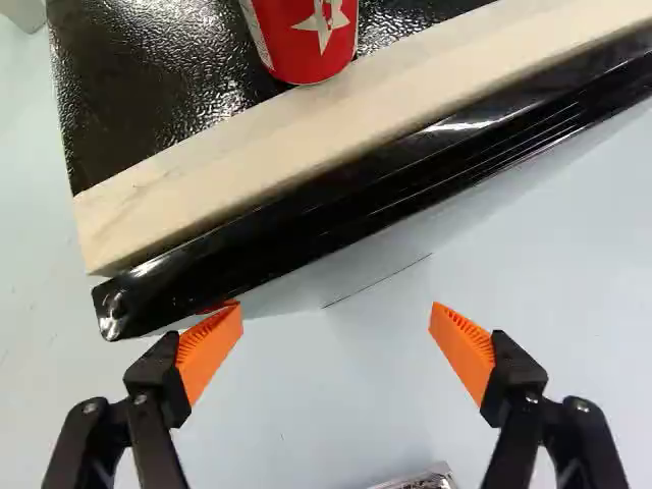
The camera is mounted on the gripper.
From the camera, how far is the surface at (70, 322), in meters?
approximately 0.956 m

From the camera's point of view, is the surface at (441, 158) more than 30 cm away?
no

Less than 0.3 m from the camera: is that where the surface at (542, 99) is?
yes

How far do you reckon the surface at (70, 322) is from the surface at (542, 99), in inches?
approximately 58.6 in

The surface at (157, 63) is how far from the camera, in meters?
approximately 0.166 m

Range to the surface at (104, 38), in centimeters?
approximately 17.9 cm

